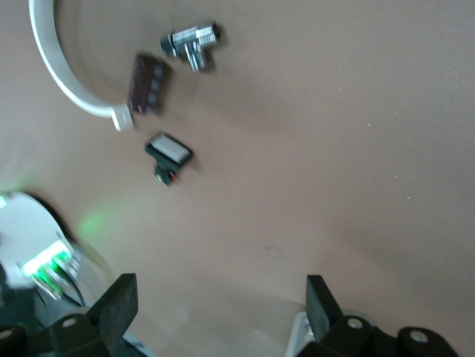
<question>Is it accurate to tell a viewer of this photo that the white curved strip sits on the right side of the metal fitting? Return JSON.</question>
<answer>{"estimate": "no"}</answer>
<question>In a photo editor, should I drag the metal fitting left or right to bring it horizontally closer to the white curved strip? Return JSON.</question>
<answer>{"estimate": "left"}</answer>
